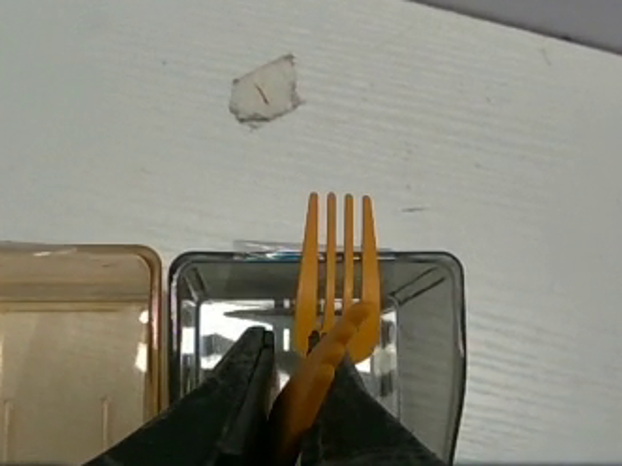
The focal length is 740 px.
3D distance between pixel column 0, row 301 and pixel column 534, row 145:
7.9 in
pixel column 0, row 301 distance to camera:
9.6 in
pixel column 89, row 70 distance from lens:
10.7 in
depth reading for pixel column 534, row 145:
11.2 in
camera depth of pixel column 489, row 198:
11.0 in
pixel column 320, row 0 depth:
11.3 in
camera range to pixel column 515, row 93:
11.3 in
